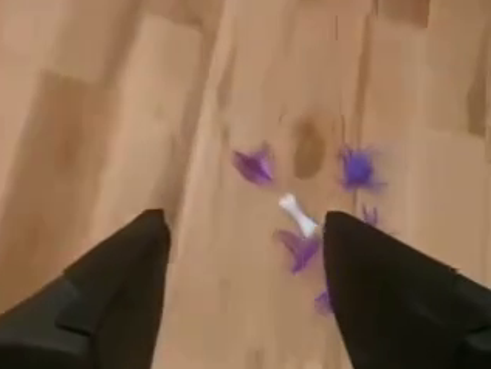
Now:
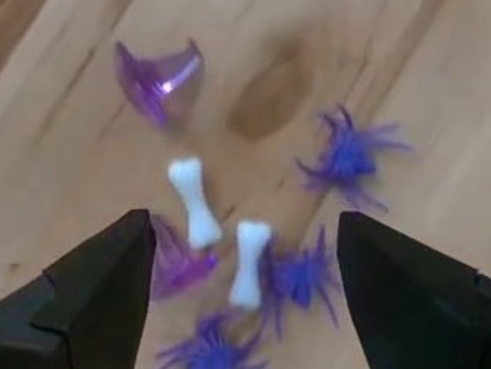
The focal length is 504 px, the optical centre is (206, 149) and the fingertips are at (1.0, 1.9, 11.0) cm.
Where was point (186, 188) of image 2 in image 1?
[292, 210]
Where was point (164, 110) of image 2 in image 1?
[266, 177]
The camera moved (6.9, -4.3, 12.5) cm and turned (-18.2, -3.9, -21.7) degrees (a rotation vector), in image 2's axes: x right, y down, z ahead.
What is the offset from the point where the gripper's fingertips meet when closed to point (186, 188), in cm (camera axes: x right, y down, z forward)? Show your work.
Same point in image 1: (292, 210)
Lens distortion: small
With the camera's turn undone = (292, 210) rotated by (18.2, 3.9, 21.7) degrees = (329, 87)
Disparity in x = 329 − 186 = 143 px
Pixels from centre = 329 − 206 = 123 px
Depth = (focal length × move right − pixels from centre × move ahead) ÷ disparity = (504 × 6.9 − 123 × 12.5) ÷ 143 = (3477.6 − 1537.5) ÷ 143 = 1940.1 ÷ 143 = 13.6 cm
Right of the camera = (x − centre x) × depth ÷ focal length = (186 − 206) × 13.6 ÷ 504 = -0.5 cm
Down from the camera = (y − centre y) × depth ÷ focal length = (188 − 149) × 13.6 ÷ 504 = 1.1 cm
From the fingertips = (right, down, depth) − fingertips = (-0.5, 1.1, 13.6) − (1.0, 1.9, 11.0) = (-1.5, -0.8, 2.6) cm
Between the fingers? no
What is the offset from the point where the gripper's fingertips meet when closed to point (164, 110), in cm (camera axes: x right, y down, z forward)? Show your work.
Same point in image 1: (266, 177)
Lens distortion: small
With the camera's turn undone = (266, 177) rotated by (18.2, 3.9, 21.7) degrees = (318, 45)
Disparity in x = 318 − 164 = 154 px
Pixels from centre = 318 − 206 = 112 px
Depth = (focal length × move right − pixels from centre × move ahead) ÷ disparity = (504 × 6.9 − 112 × 12.5) ÷ 154 = (3477.6 − 1400) ÷ 154 = 2077.6 ÷ 154 = 13.5 cm
Right of the camera = (x − centre x) × depth ÷ focal length = (164 − 206) × 13.5 ÷ 504 = -1.1 cm
Down from the camera = (y − centre y) × depth ÷ focal length = (110 − 149) × 13.5 ÷ 504 = -1.0 cm
From the fingertips = (right, down, depth) − fingertips = (-1.1, -1.0, 13.5) − (1.0, 1.9, 11.0) = (-2.1, -2.9, 2.5) cm
Between the fingers? no
